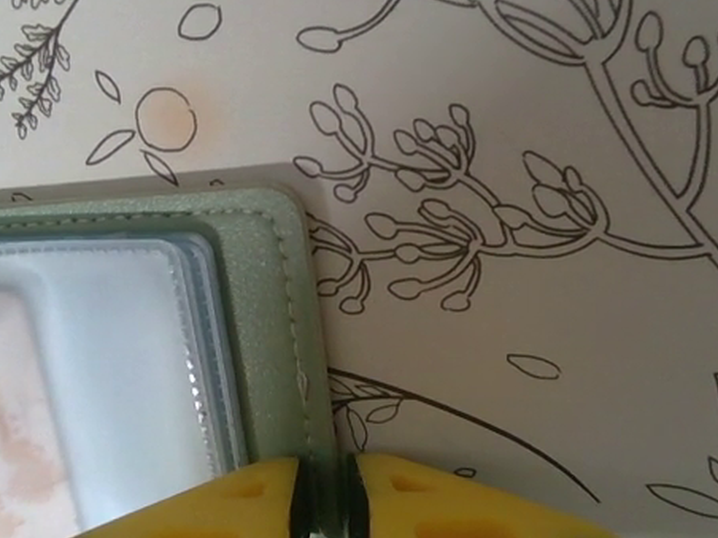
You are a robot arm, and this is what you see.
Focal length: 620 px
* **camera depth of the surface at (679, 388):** 3.2 inches
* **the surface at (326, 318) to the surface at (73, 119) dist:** 1.8 inches
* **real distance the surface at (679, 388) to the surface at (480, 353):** 1.0 inches
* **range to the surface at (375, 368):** 3.5 inches
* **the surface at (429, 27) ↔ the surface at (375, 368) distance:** 1.8 inches
